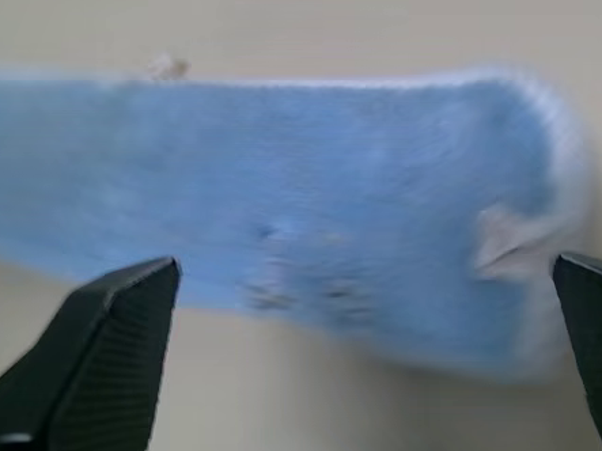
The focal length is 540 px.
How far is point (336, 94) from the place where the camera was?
21.7 centimetres

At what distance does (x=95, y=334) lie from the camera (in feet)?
0.22

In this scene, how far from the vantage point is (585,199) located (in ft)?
0.50

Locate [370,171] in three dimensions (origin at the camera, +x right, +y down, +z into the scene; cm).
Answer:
(2.4, -1.9, 18.8)

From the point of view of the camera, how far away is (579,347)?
0.09 metres

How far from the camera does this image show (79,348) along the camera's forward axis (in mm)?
65

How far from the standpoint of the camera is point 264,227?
0.632ft

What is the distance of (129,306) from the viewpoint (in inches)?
3.09

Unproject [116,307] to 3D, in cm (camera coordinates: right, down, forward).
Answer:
(-2.5, 1.1, 7.4)

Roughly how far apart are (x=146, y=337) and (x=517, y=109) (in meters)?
0.15

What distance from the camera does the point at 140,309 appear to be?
0.272 ft

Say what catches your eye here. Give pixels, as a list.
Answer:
- cloth [295,213]
